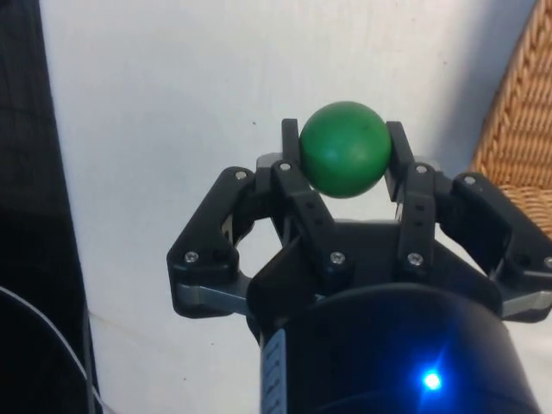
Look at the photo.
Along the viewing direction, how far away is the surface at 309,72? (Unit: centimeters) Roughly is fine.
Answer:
~46 cm
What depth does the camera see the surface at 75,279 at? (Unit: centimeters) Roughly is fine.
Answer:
~163 cm
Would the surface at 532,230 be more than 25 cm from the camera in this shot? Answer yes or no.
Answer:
no
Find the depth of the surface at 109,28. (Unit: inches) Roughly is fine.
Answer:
~17 in
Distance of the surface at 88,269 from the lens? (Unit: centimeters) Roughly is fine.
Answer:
~61 cm
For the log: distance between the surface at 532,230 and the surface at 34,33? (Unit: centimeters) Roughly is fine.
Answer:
~129 cm
